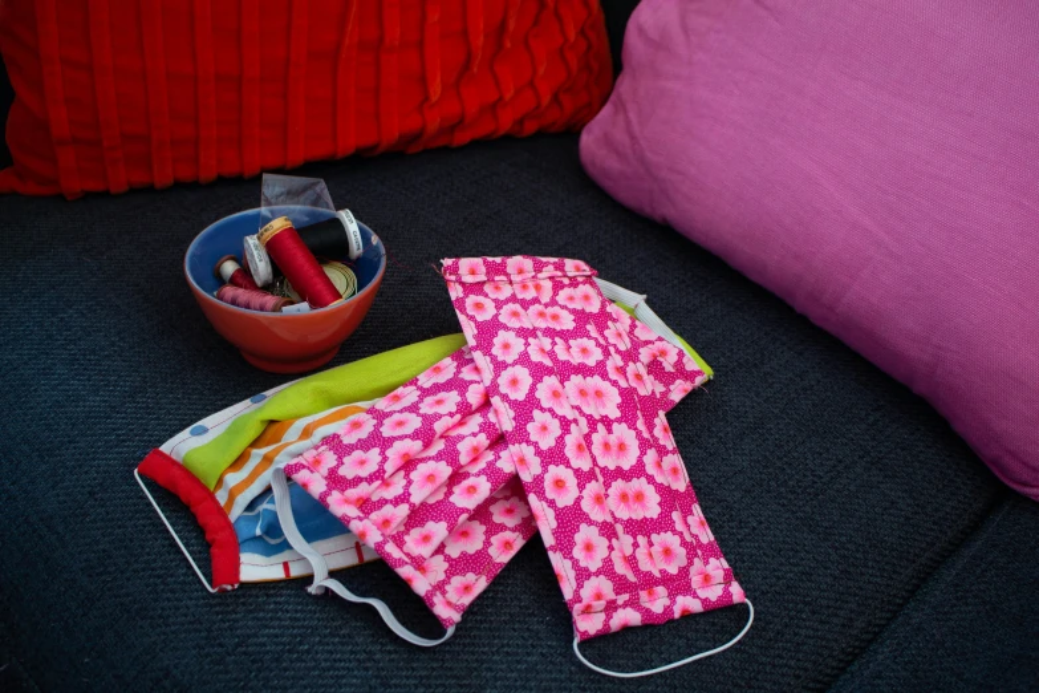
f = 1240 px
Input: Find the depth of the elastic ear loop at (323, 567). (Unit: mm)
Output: 615 mm
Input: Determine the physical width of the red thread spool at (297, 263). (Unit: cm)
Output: 1.9 cm
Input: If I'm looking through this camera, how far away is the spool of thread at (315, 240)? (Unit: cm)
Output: 70.9 cm
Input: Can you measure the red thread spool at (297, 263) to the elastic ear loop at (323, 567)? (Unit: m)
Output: 0.174 m
